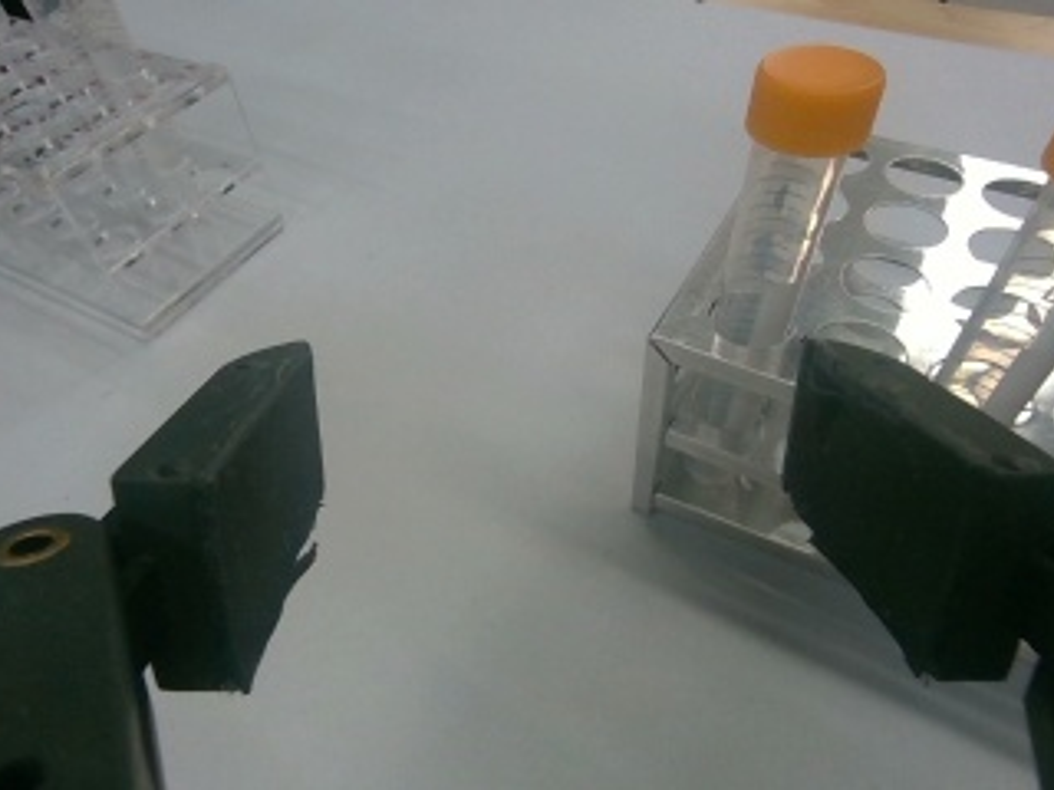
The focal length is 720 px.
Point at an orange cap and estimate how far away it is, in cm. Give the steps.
Pixel: (815, 90)
Edge pixels: (752, 88), (875, 112)
Apparent span = sqrt((875 - 752)^2 + (112 - 88)^2) = 125 px
True span ≈ 2.0 cm
Distance from the camera = focal length * true span / apparent span = 720 * 2.0 / 125 = 11.5 cm
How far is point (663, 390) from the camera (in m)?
0.168
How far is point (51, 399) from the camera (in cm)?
26.0
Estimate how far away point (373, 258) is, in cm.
29.8
